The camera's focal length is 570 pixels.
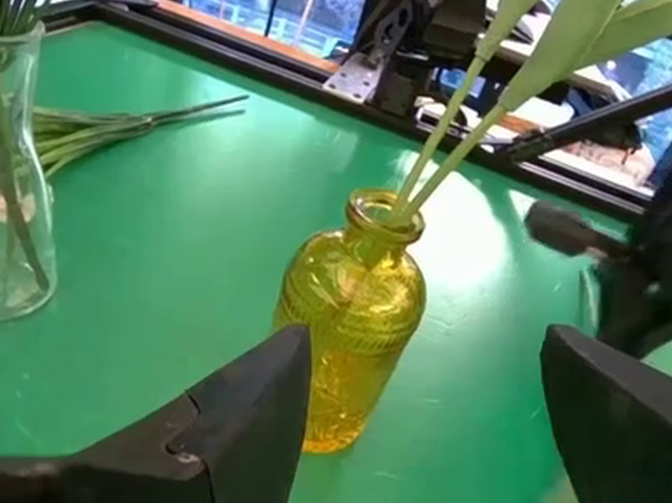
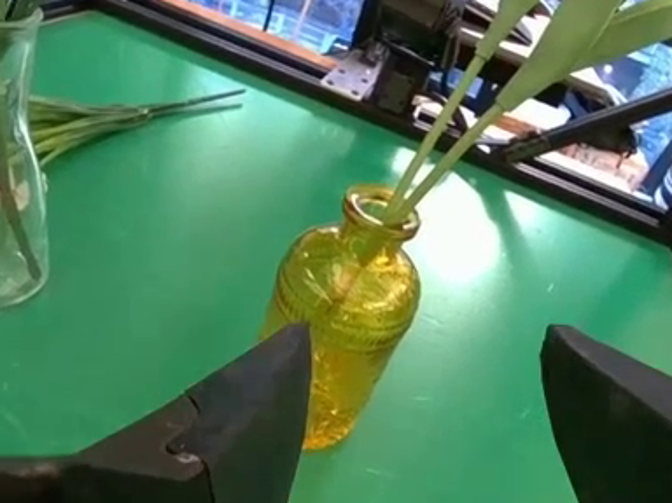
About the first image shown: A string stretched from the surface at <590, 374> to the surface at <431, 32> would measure 538 mm.
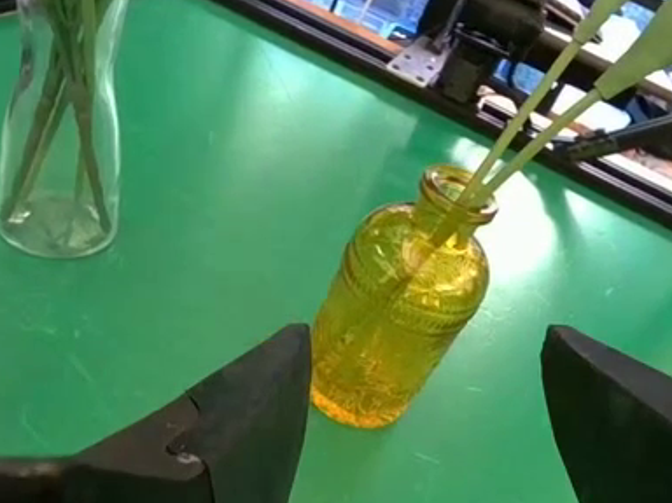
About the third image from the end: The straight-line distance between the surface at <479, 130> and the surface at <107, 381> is 209 mm.
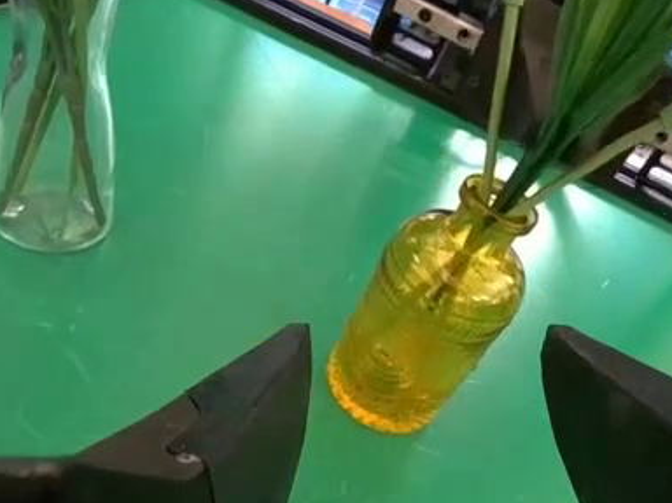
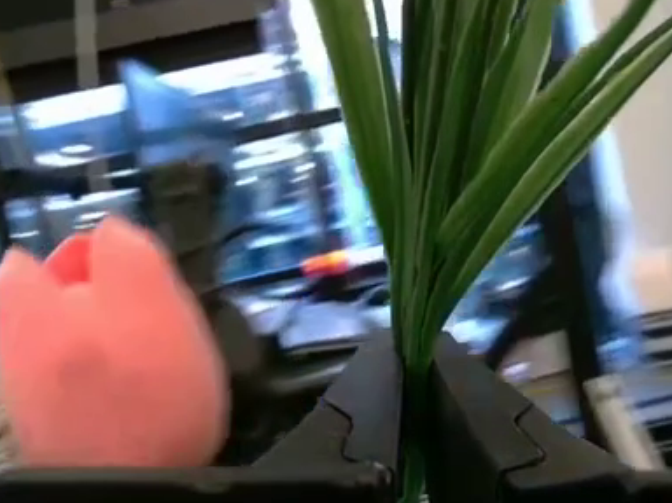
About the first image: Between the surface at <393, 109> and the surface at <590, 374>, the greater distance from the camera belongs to the surface at <393, 109>.
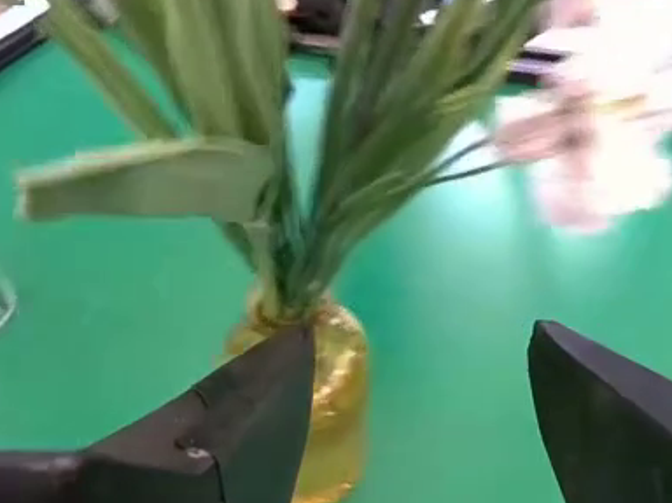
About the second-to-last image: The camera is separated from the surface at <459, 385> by 80 mm.
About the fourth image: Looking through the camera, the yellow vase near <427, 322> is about 222 mm away.
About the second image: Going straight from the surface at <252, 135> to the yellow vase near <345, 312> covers 341 mm.
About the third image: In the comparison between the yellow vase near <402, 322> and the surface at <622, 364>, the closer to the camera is the surface at <622, 364>.
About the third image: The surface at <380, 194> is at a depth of 458 mm.
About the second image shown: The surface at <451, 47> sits 582 mm from the camera.
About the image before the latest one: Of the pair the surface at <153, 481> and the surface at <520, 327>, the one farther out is the surface at <520, 327>.
